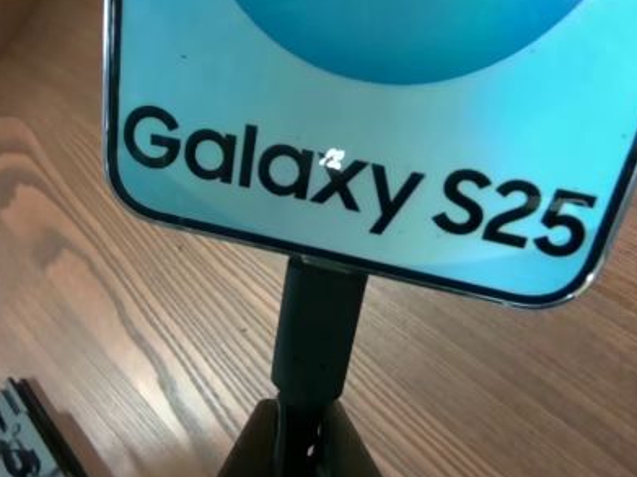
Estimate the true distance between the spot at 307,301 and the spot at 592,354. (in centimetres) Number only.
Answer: 28.9
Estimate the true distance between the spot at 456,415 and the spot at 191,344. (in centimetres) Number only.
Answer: 21.6
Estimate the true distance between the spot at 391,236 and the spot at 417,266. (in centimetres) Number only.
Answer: 0.5
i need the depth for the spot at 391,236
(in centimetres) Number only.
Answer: 6.7
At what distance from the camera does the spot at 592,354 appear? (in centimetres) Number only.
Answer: 31.4
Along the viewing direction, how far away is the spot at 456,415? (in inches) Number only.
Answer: 13.2
